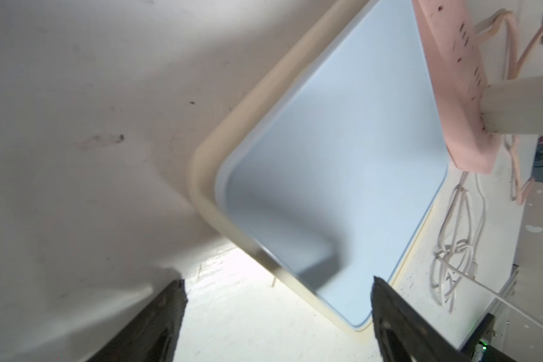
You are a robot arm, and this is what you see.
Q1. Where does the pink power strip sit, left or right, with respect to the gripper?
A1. Right

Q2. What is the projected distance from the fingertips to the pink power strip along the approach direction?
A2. Around 9.6 cm

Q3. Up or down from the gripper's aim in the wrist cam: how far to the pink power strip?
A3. Up 10.0 cm

